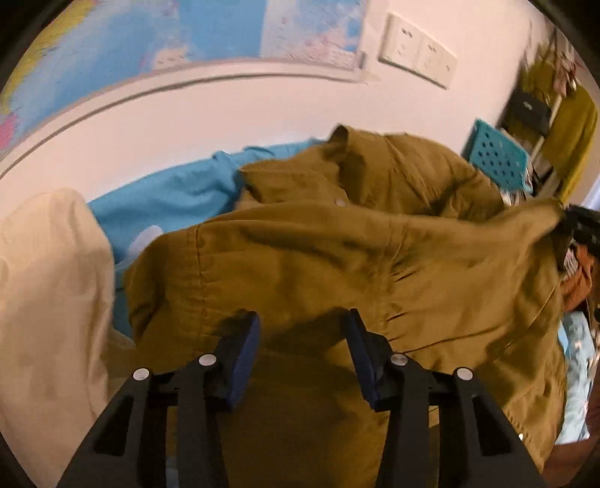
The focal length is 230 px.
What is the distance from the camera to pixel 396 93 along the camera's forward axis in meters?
0.258

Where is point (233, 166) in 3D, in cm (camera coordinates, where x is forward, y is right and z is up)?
(20.3, -6.3, 8.8)

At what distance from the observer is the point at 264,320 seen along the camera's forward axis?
11.0 cm

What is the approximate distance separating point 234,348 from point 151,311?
0.219 feet

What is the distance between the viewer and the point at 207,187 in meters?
0.196

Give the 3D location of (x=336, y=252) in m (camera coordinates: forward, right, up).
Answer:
(0.118, 0.019, 0.003)

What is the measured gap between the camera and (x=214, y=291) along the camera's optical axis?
0.109 m

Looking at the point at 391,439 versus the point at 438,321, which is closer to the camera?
the point at 391,439

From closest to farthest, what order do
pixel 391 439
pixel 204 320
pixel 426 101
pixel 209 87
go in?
pixel 391 439
pixel 204 320
pixel 209 87
pixel 426 101

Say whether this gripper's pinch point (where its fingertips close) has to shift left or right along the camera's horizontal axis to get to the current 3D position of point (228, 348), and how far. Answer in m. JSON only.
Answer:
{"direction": "left", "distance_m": 0.026}

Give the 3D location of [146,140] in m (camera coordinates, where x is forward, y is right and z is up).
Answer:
(0.153, -0.136, 0.106)

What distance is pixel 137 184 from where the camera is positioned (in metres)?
0.168

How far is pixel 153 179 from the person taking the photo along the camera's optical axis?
0.174m

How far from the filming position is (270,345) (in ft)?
0.355

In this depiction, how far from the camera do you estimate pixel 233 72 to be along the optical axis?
0.150 m

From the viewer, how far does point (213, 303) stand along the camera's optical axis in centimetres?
10.9

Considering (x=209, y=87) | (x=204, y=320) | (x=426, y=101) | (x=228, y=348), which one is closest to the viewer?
(x=228, y=348)

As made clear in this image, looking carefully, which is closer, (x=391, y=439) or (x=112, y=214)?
(x=391, y=439)

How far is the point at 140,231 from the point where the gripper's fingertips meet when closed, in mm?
161

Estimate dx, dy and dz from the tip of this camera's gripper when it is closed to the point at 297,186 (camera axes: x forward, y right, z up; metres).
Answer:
(0.061, 0.000, 0.097)

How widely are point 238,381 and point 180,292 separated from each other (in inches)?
2.37

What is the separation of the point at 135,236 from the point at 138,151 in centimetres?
7.9

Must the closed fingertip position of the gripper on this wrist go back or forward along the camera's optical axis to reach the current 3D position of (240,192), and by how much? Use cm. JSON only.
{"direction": "forward", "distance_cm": 8.0}

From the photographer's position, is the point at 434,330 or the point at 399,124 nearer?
the point at 434,330

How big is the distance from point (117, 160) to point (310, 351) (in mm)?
220

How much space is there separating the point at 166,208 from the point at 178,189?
0.021 meters

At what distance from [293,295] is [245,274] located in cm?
2.6
